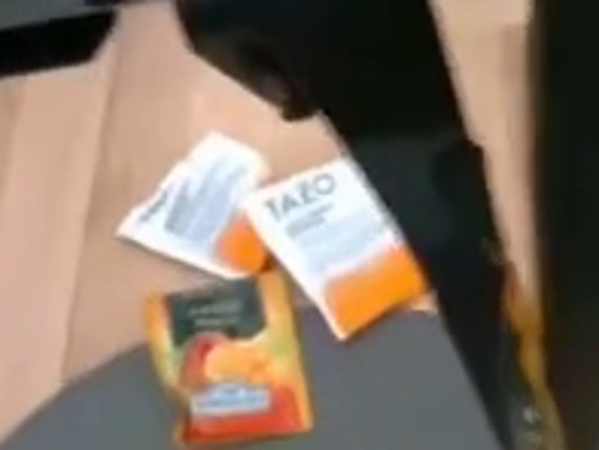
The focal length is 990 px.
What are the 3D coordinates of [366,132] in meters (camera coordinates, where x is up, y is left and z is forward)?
(0.011, -0.009, 0.124)

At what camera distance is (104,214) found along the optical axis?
499 mm

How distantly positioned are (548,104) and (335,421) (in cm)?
31.2

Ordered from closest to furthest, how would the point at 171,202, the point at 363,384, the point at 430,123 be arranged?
the point at 430,123
the point at 363,384
the point at 171,202

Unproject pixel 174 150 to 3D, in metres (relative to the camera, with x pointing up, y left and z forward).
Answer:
(0.035, 0.058, 0.507)

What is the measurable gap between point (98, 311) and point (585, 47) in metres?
0.382

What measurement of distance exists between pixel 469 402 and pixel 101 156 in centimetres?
22.6

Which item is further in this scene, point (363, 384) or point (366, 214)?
point (366, 214)

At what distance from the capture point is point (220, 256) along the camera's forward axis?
0.464m

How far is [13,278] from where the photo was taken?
1.617 feet

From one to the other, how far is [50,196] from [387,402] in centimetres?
20.3

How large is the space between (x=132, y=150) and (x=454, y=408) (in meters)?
0.212

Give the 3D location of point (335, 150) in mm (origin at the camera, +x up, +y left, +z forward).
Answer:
(35, -19, 484)

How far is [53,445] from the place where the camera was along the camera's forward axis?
0.443 meters

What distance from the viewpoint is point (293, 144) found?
492 mm

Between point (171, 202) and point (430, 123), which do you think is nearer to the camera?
point (430, 123)

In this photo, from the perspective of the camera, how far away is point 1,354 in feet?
1.553

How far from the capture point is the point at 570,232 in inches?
4.81

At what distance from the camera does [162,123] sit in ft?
1.699

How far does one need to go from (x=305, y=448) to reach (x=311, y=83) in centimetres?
31.2

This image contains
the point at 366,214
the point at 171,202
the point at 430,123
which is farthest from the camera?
the point at 171,202

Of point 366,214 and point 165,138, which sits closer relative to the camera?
point 366,214

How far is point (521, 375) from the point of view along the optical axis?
126mm
